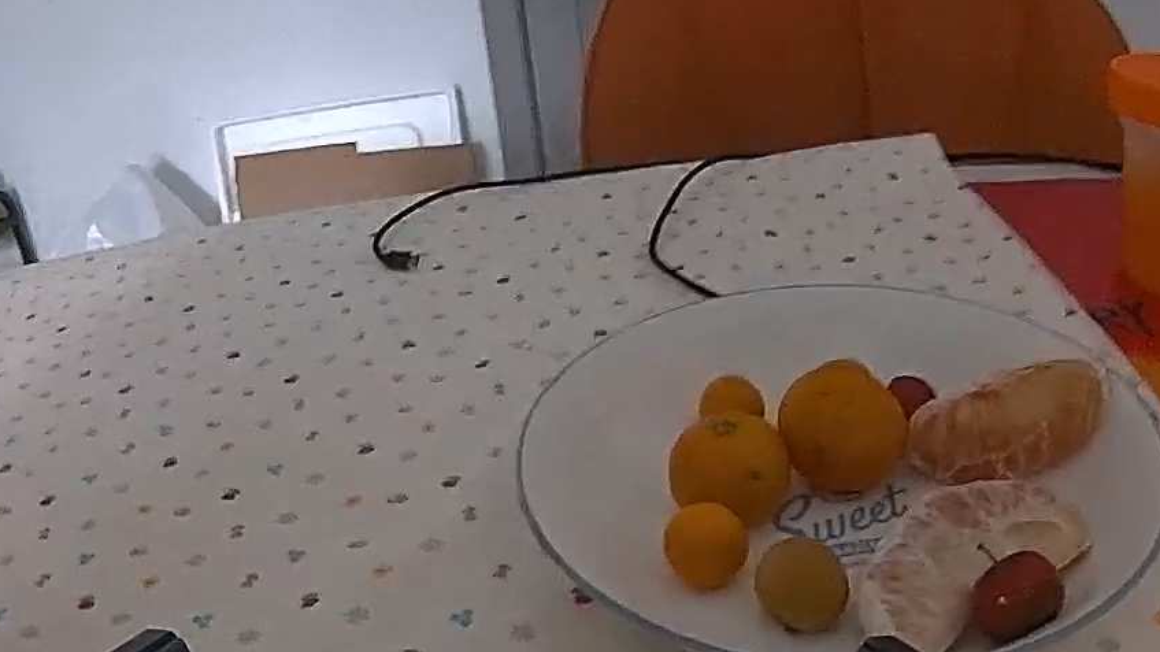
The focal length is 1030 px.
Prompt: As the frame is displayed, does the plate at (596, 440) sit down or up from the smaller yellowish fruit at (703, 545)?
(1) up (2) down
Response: (1)

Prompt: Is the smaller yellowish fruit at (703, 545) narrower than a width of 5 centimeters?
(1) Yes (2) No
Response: (1)

